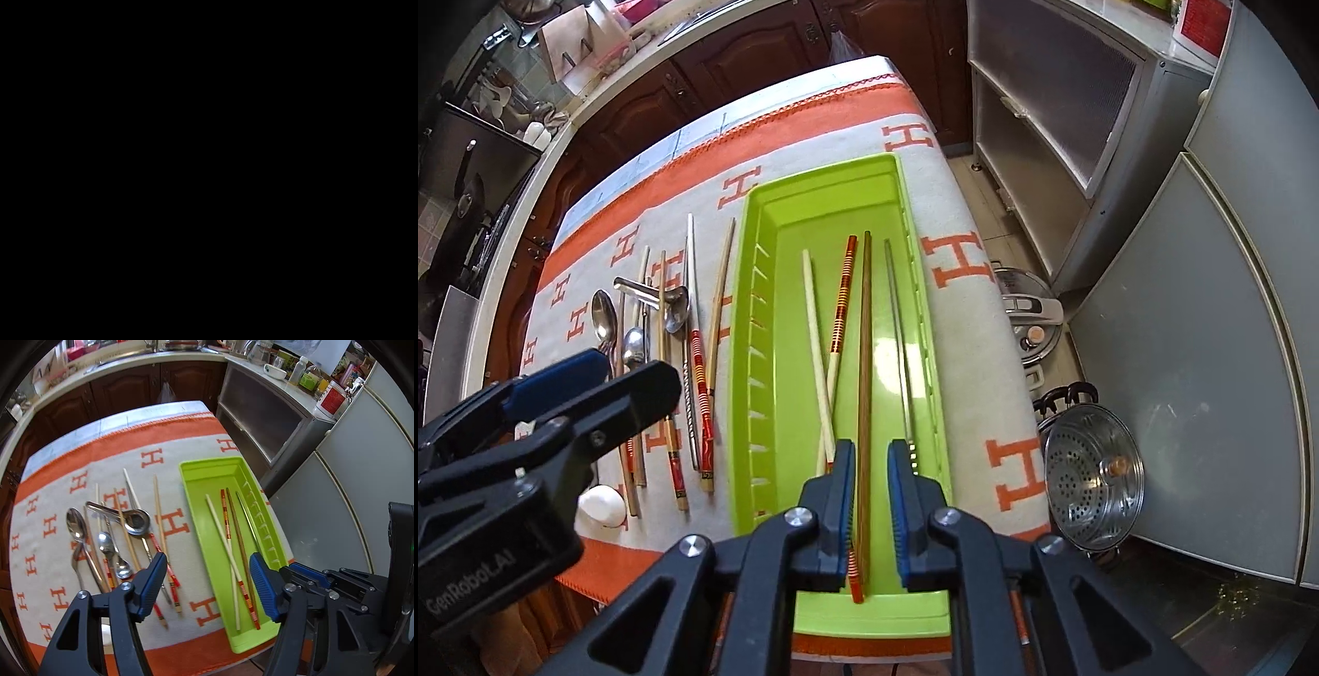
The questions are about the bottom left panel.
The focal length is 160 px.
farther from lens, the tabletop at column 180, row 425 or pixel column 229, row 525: the tabletop at column 180, row 425
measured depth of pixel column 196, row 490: 0.281 meters
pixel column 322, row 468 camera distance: 0.432 meters
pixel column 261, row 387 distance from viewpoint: 0.493 meters
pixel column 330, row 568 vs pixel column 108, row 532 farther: pixel column 330, row 568
